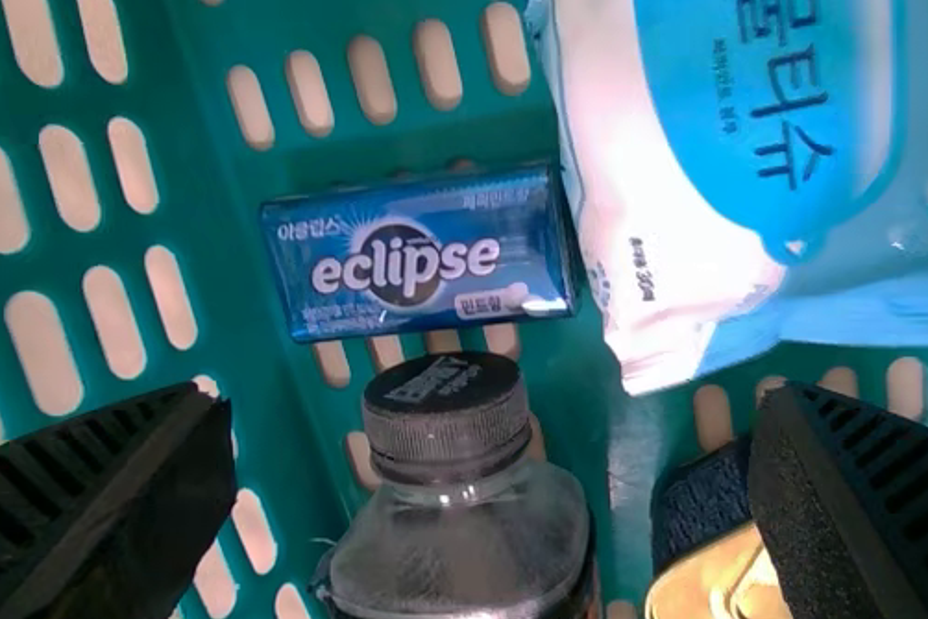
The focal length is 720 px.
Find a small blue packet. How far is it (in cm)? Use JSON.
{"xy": [450, 250], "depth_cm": 17.6}
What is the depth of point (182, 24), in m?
0.18
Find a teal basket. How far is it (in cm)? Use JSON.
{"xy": [165, 69], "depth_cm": 18.1}
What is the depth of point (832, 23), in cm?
12.4
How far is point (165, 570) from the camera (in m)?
0.09
